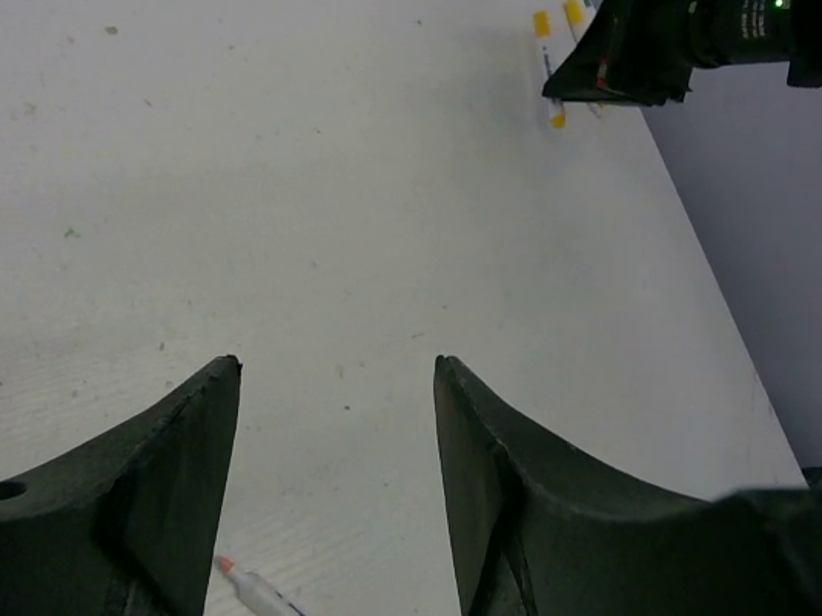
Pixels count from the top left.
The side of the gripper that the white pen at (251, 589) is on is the left.
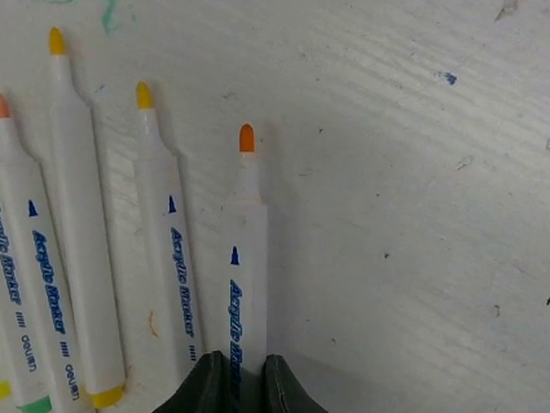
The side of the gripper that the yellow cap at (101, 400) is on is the left.
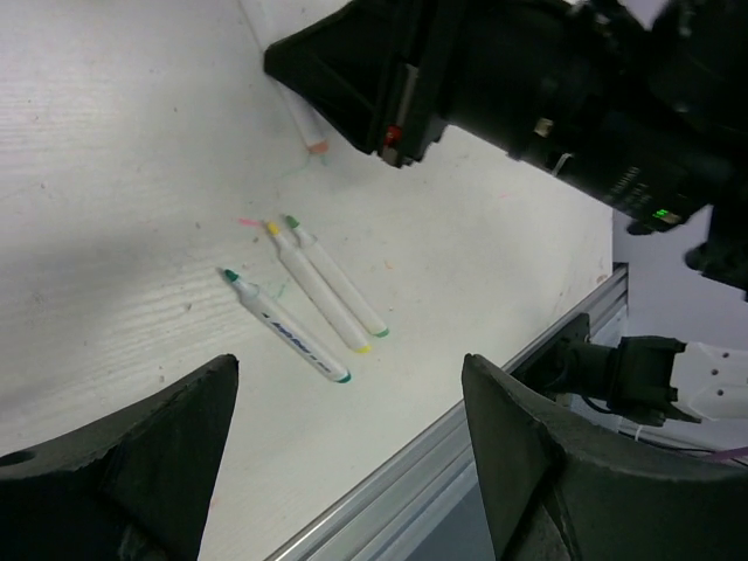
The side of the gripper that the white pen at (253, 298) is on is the left.
